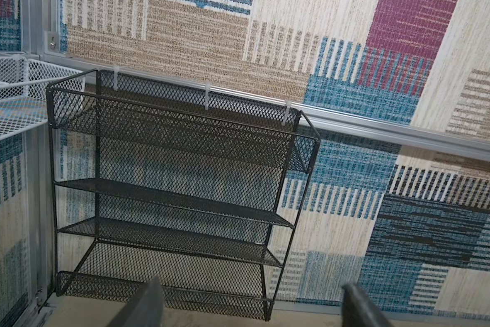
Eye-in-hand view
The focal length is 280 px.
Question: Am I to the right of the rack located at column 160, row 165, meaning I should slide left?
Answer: Yes.

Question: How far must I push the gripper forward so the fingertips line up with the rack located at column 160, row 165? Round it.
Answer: 37 cm.

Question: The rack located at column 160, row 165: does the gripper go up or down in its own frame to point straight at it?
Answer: Down.

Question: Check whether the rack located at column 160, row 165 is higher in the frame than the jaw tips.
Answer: Yes.

